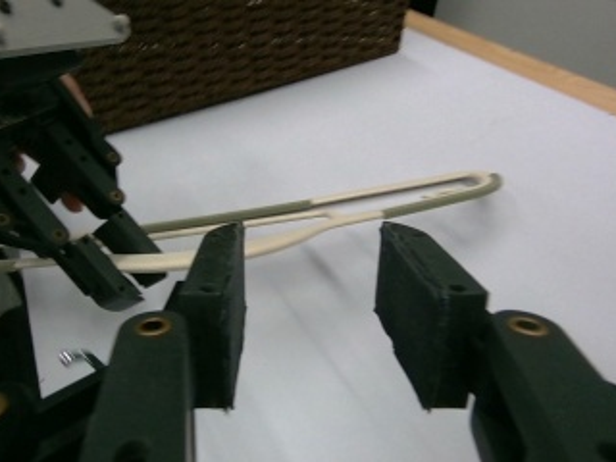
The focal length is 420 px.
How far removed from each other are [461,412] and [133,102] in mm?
347

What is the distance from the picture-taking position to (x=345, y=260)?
27.1 centimetres

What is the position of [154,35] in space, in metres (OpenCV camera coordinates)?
(-0.130, -0.165, 0.343)

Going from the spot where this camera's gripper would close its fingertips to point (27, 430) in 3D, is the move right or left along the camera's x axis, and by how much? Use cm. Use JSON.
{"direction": "left", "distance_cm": 4.0}

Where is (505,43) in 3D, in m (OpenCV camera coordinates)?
(0.668, -0.640, 1.469)

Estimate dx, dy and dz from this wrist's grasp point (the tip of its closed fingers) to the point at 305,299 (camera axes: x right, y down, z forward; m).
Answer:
(-0.002, 0.034, 0.137)

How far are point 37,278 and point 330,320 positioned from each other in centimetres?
18.8

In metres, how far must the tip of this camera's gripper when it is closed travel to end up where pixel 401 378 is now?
0.132

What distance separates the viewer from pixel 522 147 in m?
0.363

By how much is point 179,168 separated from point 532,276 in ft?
0.874

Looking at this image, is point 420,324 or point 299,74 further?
point 299,74

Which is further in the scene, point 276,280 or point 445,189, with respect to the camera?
point 445,189

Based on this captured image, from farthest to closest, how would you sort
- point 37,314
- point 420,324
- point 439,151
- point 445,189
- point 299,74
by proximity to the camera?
point 299,74 → point 439,151 → point 445,189 → point 37,314 → point 420,324

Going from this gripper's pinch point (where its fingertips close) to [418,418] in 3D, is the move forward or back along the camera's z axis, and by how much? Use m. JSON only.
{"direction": "forward", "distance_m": 0.089}

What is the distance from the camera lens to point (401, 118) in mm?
395

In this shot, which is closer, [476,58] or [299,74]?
[299,74]

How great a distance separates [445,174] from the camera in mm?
328

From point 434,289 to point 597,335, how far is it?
0.209 metres

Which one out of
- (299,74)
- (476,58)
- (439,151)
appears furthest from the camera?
(476,58)

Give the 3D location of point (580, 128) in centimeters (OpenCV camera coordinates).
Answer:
(23.7, -9.0, 38.3)

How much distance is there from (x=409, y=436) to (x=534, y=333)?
0.479ft

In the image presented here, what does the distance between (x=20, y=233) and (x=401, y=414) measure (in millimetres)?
190

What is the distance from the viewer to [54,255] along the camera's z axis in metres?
0.174

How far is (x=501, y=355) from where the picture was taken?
0.069 m

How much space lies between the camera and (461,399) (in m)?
0.083

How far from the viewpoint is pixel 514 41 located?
144.4 centimetres

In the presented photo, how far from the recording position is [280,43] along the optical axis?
0.407m
